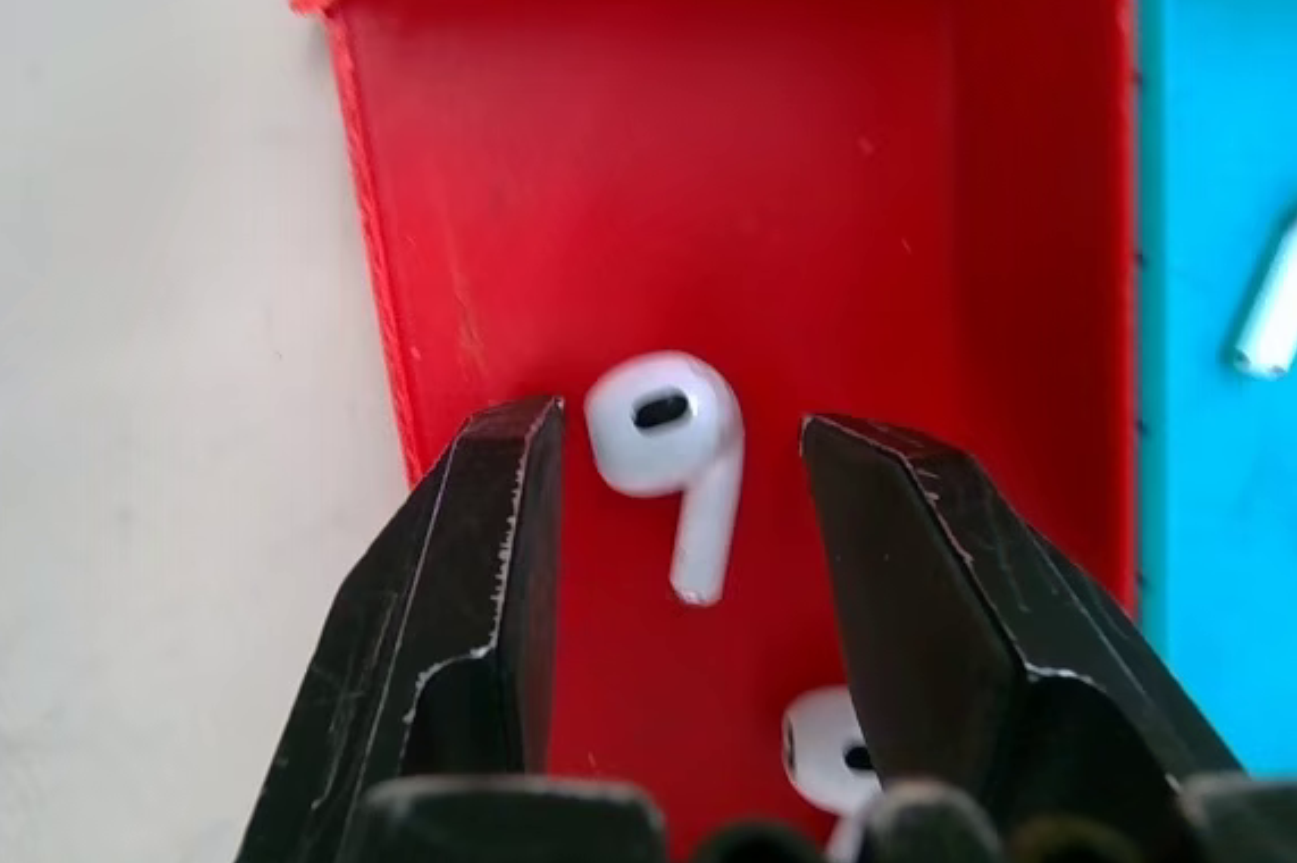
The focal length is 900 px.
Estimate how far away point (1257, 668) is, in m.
0.125
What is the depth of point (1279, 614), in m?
0.124
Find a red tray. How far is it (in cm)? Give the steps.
Position in the image: (766, 107)
Edge pixels: (387, 348), (1130, 336)
Span in the image = √((1130 − 387)² + (348 − 336)²) = 743 px
Actual span ≈ 7.9 cm
Depth = focal length × actual span / span in the image = 900 × 7.9 / 743 = 9.6 cm
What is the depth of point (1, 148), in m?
0.101
